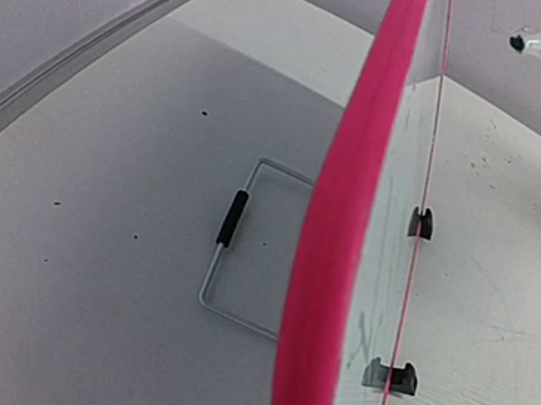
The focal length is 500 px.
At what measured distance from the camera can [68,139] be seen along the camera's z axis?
428 mm

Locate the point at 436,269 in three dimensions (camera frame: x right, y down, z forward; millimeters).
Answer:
(150, 60, 434)

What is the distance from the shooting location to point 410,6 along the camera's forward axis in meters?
0.080

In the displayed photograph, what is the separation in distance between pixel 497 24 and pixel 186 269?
51.5cm

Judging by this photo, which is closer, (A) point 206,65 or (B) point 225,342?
(B) point 225,342

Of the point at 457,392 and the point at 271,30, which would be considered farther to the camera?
the point at 271,30

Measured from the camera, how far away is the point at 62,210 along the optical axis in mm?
382

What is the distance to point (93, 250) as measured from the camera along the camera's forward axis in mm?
367

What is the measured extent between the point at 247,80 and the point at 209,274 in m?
0.244

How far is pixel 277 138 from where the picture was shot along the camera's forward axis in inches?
19.24

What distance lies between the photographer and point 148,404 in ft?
1.004

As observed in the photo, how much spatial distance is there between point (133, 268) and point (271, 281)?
10.6cm

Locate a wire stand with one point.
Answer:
(252, 247)

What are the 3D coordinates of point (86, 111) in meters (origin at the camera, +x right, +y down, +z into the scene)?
(-0.175, -0.087, 0.454)

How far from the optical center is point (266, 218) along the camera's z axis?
424 mm

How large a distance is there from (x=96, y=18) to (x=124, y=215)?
0.965 feet

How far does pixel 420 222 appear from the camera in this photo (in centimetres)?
46.0

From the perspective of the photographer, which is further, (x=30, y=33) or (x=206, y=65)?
(x=206, y=65)
